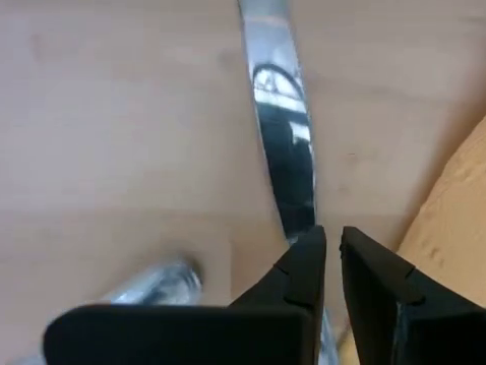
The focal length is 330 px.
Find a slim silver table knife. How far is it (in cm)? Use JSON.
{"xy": [272, 60], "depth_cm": 11.9}
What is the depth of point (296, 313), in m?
0.035
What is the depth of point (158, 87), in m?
0.116
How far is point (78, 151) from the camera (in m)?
0.117
